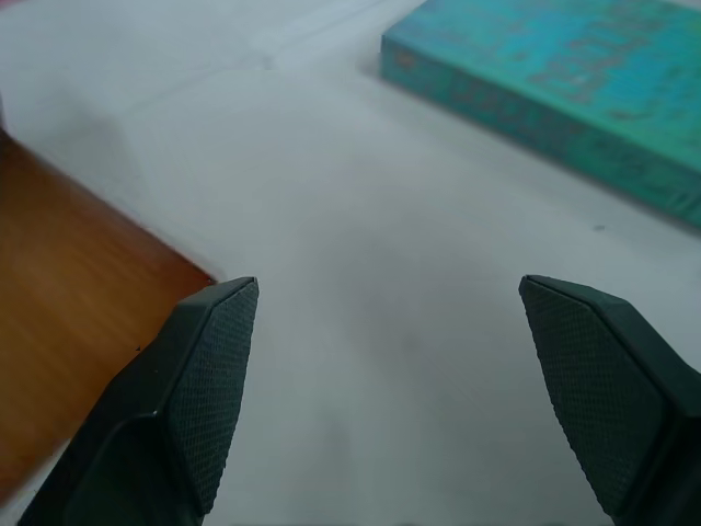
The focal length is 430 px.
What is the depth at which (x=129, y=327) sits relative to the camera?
19.5cm

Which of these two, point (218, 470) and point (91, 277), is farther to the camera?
point (91, 277)

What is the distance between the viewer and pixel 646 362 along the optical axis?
6.3 cm

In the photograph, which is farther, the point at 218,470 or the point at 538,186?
the point at 538,186

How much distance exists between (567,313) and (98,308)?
199 millimetres

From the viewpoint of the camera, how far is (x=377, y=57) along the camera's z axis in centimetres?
31.4

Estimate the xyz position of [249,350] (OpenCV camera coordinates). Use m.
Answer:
(-0.022, 0.019, 0.095)

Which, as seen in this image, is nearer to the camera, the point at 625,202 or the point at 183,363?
the point at 183,363

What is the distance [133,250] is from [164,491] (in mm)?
180

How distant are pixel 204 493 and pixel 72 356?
0.515ft

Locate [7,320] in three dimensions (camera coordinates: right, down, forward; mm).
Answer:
(-159, 26, 197)

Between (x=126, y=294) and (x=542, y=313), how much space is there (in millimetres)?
185

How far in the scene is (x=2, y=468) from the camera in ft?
0.538

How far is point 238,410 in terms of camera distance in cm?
8.4

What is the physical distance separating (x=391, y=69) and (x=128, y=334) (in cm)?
23.0

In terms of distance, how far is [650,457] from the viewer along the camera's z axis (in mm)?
60

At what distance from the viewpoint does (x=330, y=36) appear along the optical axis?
1.079 ft

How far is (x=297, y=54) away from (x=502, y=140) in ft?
0.532

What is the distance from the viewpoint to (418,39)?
0.917 feet

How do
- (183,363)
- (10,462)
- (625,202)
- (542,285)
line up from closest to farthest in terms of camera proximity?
1. (183,363)
2. (542,285)
3. (10,462)
4. (625,202)

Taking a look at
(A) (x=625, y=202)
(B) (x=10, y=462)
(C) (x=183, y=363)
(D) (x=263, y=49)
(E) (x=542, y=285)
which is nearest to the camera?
(C) (x=183, y=363)

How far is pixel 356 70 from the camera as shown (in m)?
0.306

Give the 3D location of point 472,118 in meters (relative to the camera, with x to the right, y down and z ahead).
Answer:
(0.078, -0.094, 0.277)
